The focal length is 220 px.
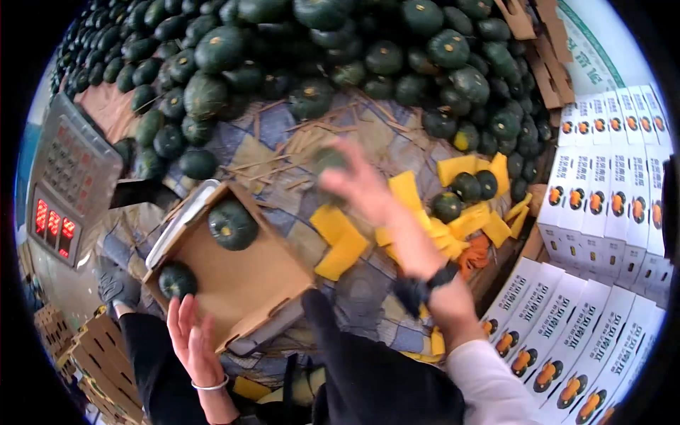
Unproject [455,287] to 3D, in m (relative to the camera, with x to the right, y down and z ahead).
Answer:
(0.156, 0.116, 0.277)

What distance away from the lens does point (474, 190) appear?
47.3cm

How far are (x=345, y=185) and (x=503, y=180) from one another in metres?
0.552

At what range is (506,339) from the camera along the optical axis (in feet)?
1.219

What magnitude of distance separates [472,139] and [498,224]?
280 millimetres

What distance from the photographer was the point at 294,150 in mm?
444

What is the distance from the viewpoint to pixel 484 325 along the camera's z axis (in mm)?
461

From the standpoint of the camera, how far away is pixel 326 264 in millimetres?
468

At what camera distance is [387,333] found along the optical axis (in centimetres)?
50.8

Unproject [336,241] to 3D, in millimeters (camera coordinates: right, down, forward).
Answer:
(-27, 73, 468)

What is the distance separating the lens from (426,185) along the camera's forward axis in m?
0.519

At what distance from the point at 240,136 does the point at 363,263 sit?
0.407 m

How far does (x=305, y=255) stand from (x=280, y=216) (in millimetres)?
102

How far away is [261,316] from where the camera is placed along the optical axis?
1.190ft

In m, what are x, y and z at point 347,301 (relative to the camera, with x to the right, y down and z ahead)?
(-0.003, 0.202, 0.442)

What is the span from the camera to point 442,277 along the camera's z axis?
0.284 meters
